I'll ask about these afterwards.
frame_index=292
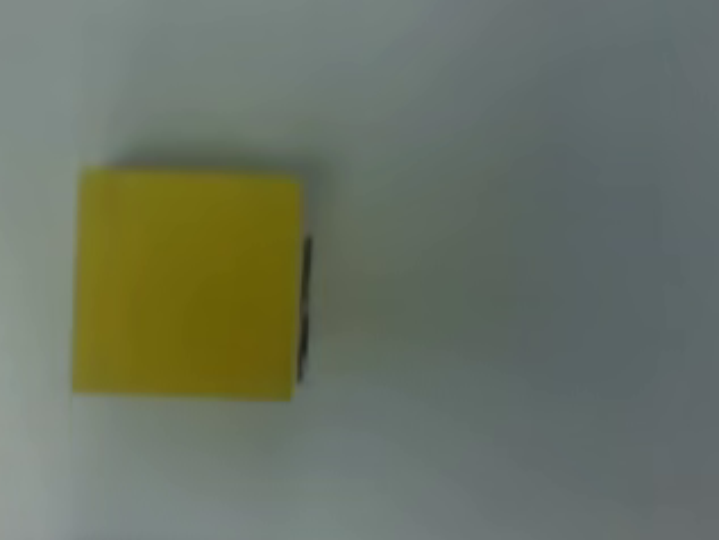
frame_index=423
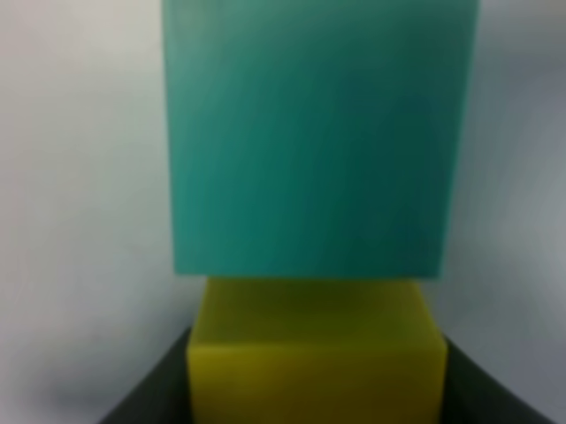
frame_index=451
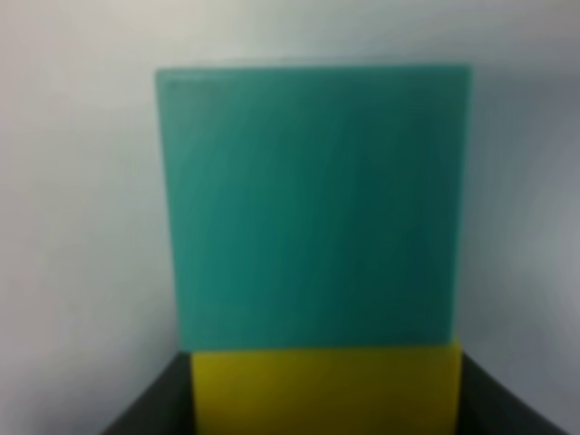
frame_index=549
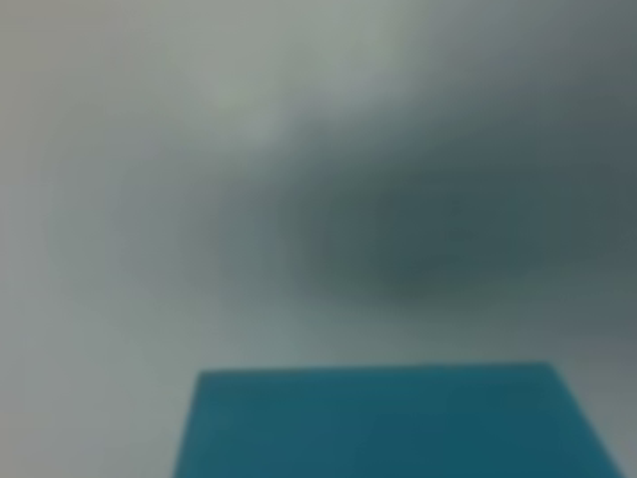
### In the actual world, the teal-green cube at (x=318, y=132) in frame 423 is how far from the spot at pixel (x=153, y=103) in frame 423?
5.6cm.

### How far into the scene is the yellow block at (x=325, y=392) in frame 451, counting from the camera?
10.1cm.

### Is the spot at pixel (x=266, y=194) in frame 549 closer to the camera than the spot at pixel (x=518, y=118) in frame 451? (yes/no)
No.

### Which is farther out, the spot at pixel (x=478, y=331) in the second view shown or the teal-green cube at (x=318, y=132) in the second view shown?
The spot at pixel (x=478, y=331) in the second view shown.

